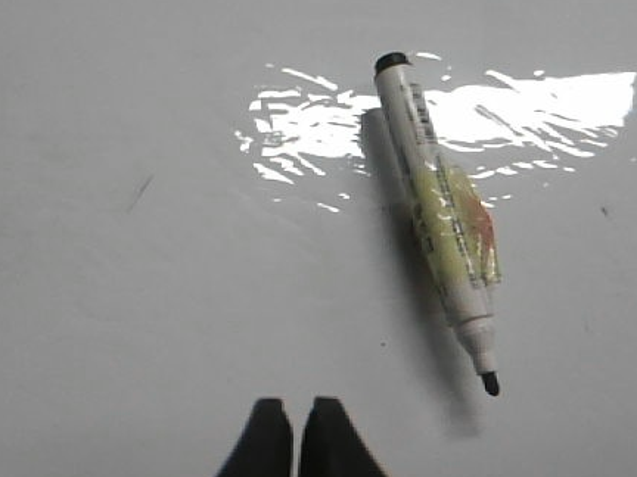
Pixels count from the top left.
From the viewpoint of this photo, the spot at pixel 155,340 is 25.4 cm away.
From the viewpoint of this photo, the spot at pixel 55,205 is 26.9 cm away.
From the viewpoint of this photo, the spot at pixel 630,66 is 30.9 cm away.
From the viewpoint of this photo, the spot at pixel 419,62 is 30.4 cm away.
From the viewpoint of this photo, the spot at pixel 252,52 is 30.0 cm away.
From the viewpoint of this photo, the spot at pixel 220,364 is 25.3 cm away.
